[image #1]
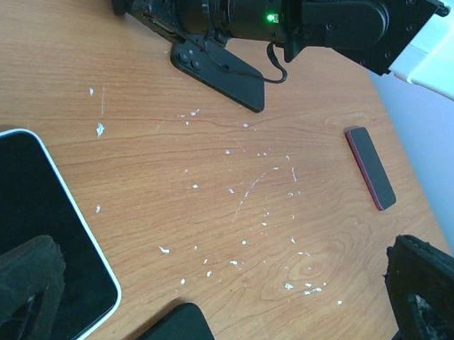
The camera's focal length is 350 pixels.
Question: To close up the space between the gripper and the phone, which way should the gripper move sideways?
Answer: Left.

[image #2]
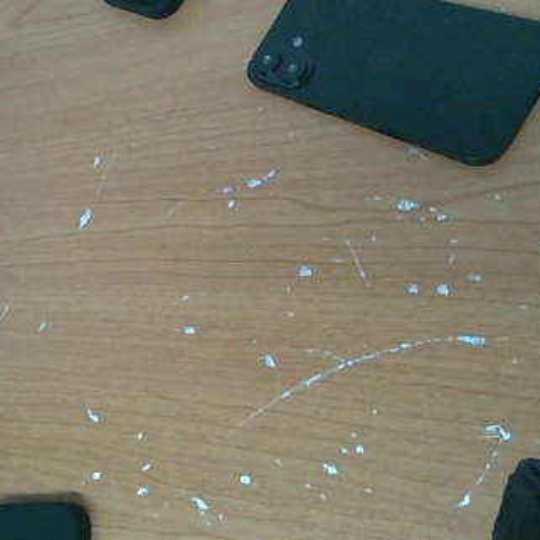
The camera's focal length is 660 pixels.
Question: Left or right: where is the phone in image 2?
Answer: Right.

